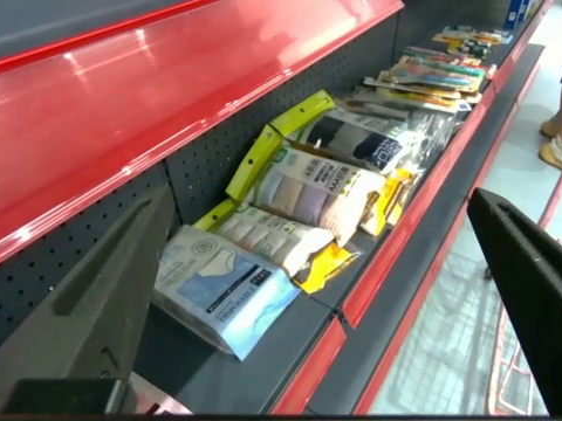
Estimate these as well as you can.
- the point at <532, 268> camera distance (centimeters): 9
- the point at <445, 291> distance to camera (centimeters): 112
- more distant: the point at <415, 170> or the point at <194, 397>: point at <415, 170>
